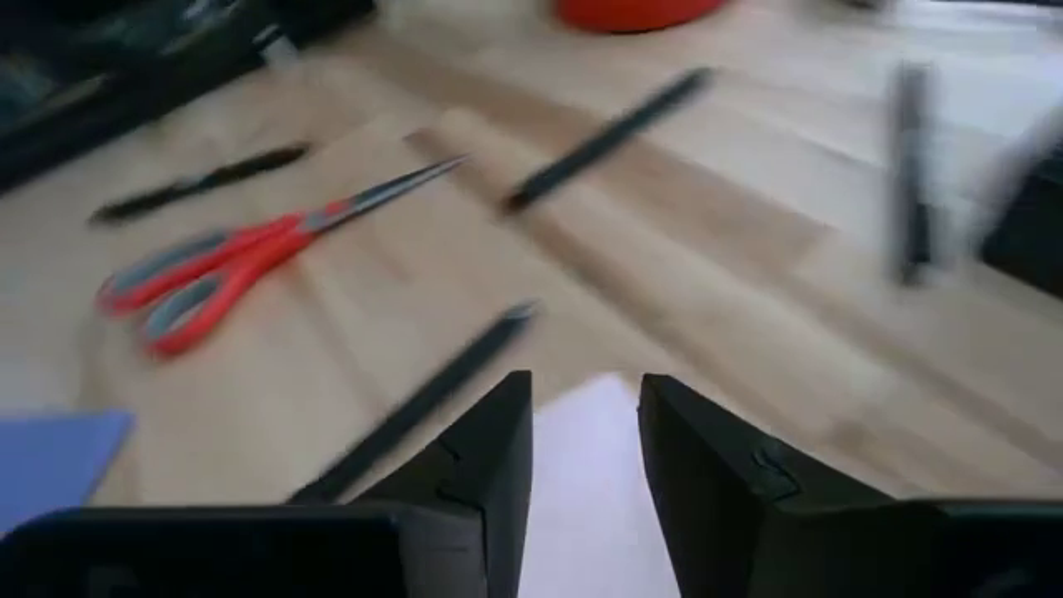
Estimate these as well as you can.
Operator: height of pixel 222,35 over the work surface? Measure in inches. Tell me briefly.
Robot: Its height is 1.1in.
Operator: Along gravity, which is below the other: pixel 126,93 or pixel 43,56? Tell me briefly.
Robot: Pixel 126,93 is lower.
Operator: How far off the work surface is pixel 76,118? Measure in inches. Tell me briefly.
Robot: It's 0.8in up.
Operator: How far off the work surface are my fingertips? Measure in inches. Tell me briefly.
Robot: The tips are 2.9in up.
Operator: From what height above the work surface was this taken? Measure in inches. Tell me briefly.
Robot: It's 6.6in up.
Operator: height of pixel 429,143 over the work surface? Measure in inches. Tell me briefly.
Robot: It's 0.0in up.
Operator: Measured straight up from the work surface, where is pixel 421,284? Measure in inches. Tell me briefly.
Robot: Its height is 0.0in.
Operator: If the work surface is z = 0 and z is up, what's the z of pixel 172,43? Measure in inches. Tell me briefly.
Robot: It's 1.2in up.
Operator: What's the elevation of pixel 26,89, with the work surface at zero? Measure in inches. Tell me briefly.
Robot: It's 1.7in up.
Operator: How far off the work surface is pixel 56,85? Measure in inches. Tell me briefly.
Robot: Its height is 1.6in.
